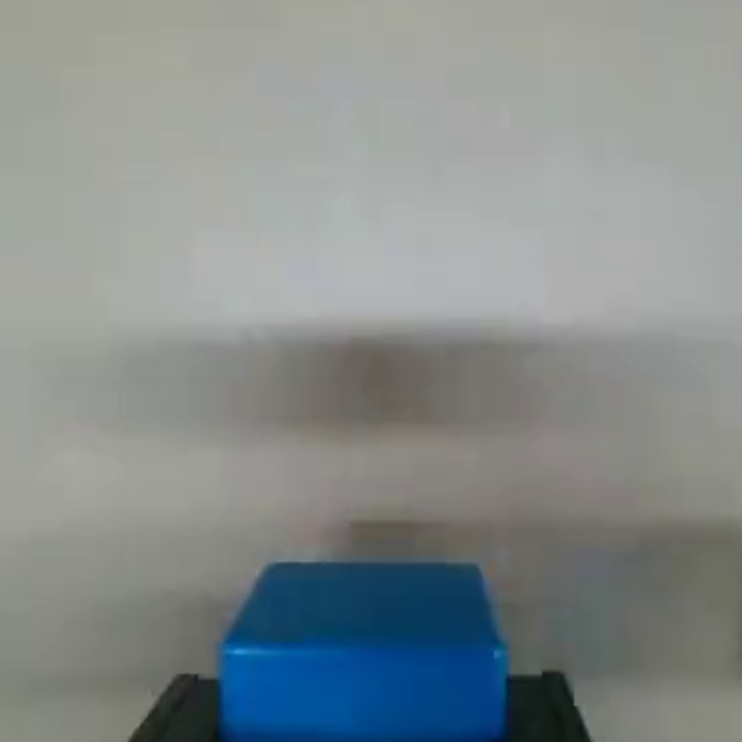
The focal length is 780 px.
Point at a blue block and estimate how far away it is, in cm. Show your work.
Location: (359, 721)
Edge pixels: (223, 732), (503, 732)
Size in the image = 503 - 223 = 280 px
True size ≈ 4.3 cm
Distance = focal length * true size / size in the image = 780 * 4.3 / 280 = 12.0 cm
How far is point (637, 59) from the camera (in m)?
0.215
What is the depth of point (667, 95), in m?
0.217
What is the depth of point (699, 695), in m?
0.251
